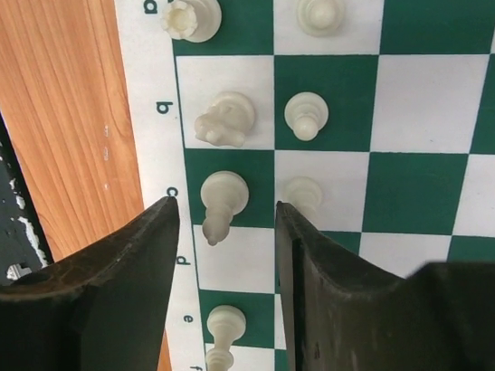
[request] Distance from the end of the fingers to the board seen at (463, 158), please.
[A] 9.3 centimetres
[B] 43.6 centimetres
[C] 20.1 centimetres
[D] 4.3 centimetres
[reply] A
